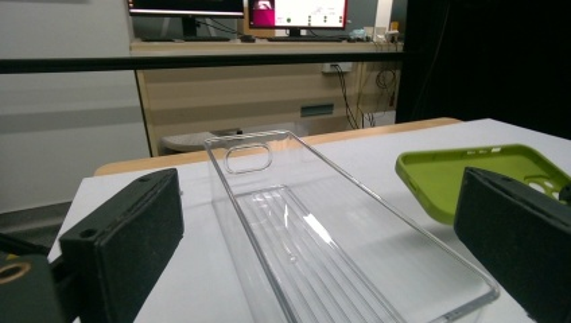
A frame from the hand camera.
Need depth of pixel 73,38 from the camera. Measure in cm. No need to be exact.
approx. 109 cm
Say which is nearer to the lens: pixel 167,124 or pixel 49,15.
pixel 49,15
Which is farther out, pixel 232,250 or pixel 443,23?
pixel 443,23
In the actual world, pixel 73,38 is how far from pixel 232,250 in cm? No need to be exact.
approx. 127 cm
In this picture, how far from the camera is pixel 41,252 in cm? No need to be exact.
approx. 104 cm
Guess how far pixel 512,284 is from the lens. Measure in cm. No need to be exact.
approx. 7 cm
